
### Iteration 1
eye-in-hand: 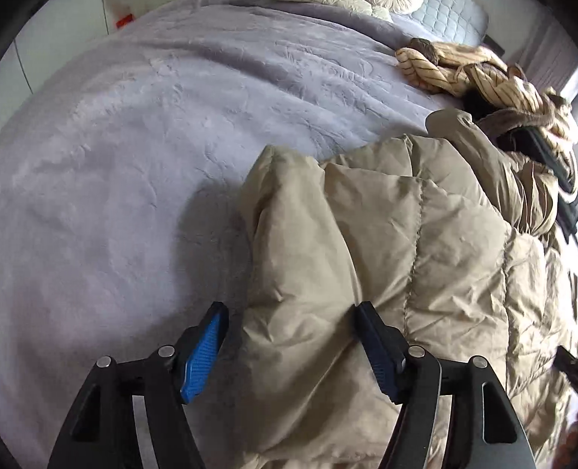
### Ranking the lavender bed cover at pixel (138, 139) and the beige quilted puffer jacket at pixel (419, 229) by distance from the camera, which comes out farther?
the lavender bed cover


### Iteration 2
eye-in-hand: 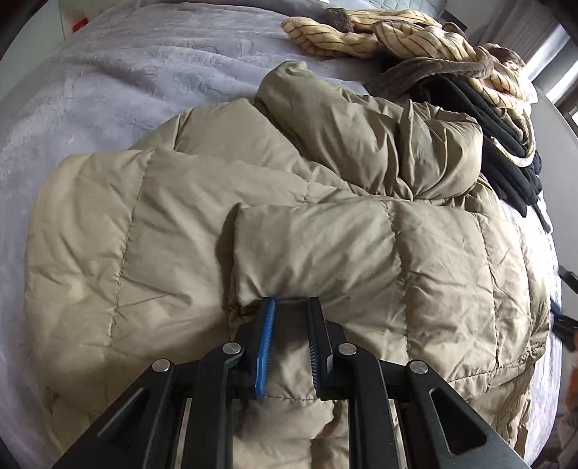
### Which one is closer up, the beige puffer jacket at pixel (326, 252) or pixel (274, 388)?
pixel (274, 388)

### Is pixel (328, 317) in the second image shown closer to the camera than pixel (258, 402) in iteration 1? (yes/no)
no

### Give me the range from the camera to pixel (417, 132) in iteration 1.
~23.4 centimetres


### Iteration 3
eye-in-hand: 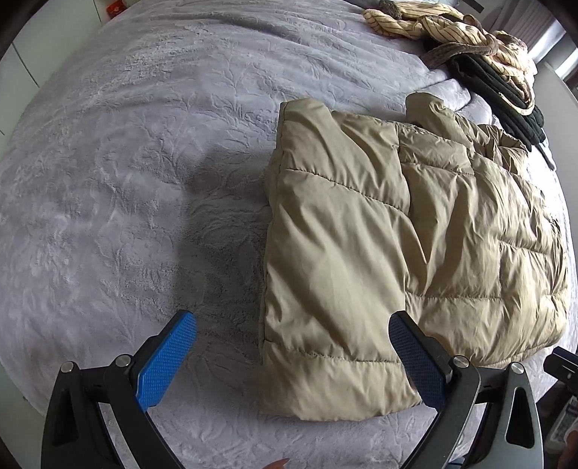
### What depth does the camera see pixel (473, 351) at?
~12.7 centimetres


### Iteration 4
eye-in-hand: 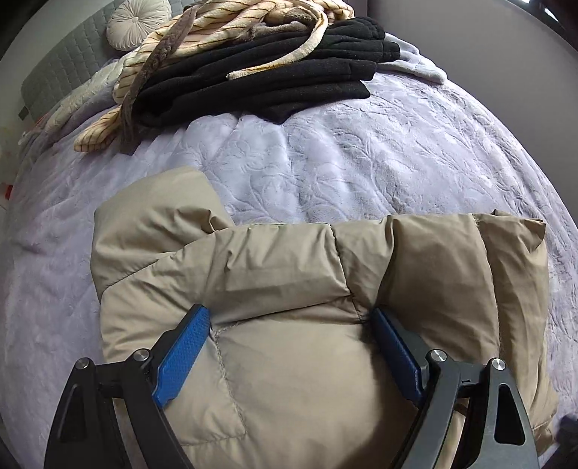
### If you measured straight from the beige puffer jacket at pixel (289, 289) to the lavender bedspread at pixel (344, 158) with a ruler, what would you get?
~17.7 centimetres

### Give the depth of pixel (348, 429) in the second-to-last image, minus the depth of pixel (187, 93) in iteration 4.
-11.8 centimetres


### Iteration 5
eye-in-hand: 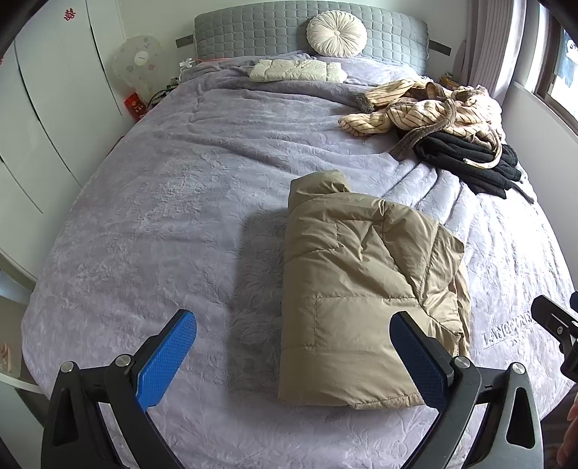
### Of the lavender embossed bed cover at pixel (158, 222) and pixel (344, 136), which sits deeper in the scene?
pixel (344, 136)

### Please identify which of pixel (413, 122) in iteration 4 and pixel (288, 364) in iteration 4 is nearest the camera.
pixel (288, 364) in iteration 4

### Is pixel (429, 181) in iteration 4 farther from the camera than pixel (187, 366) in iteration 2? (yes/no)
yes

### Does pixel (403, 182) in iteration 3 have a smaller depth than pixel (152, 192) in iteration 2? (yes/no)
no

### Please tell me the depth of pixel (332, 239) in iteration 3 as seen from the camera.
~13.8 centimetres

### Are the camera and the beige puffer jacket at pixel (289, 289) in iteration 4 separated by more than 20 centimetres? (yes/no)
no

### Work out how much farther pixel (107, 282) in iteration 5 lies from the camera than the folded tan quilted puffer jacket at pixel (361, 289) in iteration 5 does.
~12.3 centimetres

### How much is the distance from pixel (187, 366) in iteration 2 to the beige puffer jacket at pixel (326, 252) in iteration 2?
~8.1 centimetres

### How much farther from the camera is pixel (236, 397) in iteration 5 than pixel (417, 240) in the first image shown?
16.0 centimetres

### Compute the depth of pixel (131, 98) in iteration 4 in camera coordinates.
~23.7 centimetres

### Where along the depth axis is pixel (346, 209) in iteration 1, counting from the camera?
~12.2 centimetres

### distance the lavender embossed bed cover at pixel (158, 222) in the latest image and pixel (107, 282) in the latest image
~19.6 centimetres

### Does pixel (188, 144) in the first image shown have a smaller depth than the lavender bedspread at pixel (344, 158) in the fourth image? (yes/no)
yes

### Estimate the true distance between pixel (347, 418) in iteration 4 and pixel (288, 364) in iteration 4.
~3.8 centimetres

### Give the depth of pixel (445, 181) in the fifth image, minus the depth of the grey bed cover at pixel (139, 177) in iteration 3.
28.2 centimetres

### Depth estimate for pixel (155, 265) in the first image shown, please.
~13.2 centimetres

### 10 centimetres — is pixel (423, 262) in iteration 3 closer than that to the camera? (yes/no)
no

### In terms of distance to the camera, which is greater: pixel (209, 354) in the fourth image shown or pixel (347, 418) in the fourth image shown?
pixel (209, 354) in the fourth image shown

